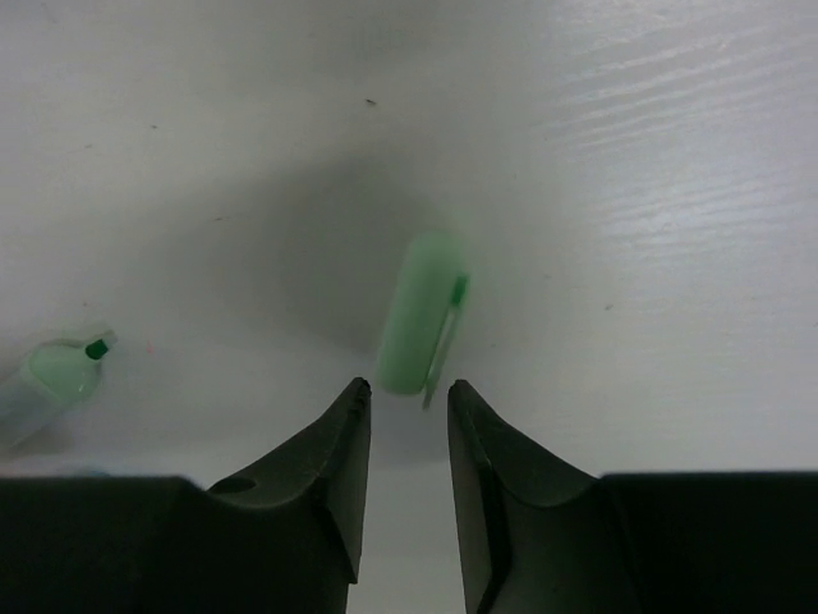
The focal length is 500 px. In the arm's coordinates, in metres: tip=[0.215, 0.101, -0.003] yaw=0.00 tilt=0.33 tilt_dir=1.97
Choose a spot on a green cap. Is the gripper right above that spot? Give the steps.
Green cap: pixel (419, 328)
Spot straight below the gripper: (414, 361)
Error right in the image ≈ 0.002 m
Error up in the image ≈ 0.013 m
Image right, in the arm's axes = (cos(yaw), sin(yaw)) = (cos(0.00), sin(0.00)) = (1.000, 0.000)
Image up, in the arm's axes = (-sin(yaw), cos(yaw)) = (0.000, 1.000)
Move = error right * image right + error up * image up = 0.002 * (1.000, 0.000) + 0.013 * (0.000, 1.000) = (0.002, 0.013) m
New position = tip + move = (0.215, 0.101) + (0.002, 0.013) = (0.217, 0.114) m
Length of the move = sqrt(0.002^2 + 0.013^2) = 0.013 m
Lined up (within 0.02 m)? 0.013 < 0.02, so yes
